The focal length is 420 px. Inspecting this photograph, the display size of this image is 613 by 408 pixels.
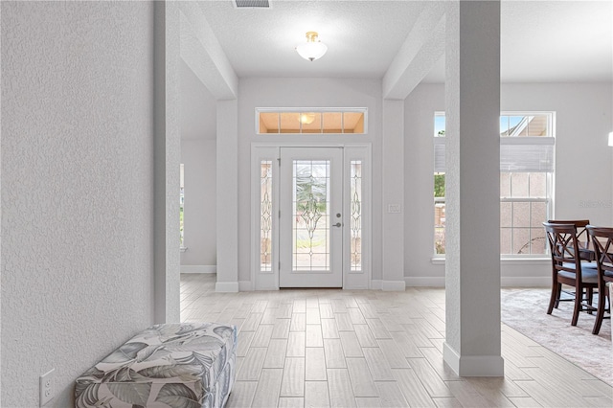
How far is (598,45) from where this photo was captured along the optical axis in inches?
182

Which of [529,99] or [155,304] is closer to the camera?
[155,304]

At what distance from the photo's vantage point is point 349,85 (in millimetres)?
5781

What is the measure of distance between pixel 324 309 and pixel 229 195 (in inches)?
80.4

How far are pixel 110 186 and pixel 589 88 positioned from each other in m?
6.52

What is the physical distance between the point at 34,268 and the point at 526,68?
5731mm

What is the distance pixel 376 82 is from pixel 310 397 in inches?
175

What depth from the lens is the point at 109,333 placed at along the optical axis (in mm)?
2104

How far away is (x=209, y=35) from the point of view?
13.3 feet

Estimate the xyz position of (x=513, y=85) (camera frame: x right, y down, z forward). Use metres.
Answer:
(2.95, -1.68, 6.05)

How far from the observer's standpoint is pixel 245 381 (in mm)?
2686

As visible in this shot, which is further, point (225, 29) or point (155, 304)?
point (225, 29)

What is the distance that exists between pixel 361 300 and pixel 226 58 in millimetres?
3271

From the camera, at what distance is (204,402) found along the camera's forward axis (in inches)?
69.7

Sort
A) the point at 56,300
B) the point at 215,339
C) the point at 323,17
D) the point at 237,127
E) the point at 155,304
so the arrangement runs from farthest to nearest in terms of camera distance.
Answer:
the point at 237,127 → the point at 323,17 → the point at 155,304 → the point at 215,339 → the point at 56,300

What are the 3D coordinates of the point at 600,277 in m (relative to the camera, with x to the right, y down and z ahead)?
(2.51, 0.63, 3.64)

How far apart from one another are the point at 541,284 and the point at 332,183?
3.30 metres

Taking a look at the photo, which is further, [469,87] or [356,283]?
[356,283]

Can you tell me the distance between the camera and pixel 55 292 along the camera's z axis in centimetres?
168

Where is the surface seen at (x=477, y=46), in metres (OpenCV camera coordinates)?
(1.13, -1.04, 2.81)

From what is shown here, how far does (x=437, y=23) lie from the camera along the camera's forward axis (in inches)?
136

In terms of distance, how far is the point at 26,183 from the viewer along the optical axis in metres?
1.53

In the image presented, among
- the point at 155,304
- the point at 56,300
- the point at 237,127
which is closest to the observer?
the point at 56,300
